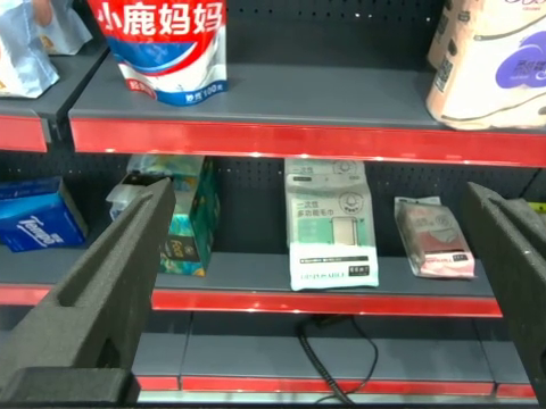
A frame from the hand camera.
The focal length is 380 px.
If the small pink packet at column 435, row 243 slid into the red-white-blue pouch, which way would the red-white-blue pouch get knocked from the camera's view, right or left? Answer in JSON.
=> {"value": "left"}
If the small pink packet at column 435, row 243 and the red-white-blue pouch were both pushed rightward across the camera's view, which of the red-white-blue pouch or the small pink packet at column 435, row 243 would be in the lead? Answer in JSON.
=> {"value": "the small pink packet"}
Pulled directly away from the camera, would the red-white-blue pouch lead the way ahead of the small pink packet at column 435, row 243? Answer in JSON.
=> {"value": "no"}
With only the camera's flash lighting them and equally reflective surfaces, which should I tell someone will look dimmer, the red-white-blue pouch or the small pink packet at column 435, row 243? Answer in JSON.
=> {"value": "the small pink packet"}
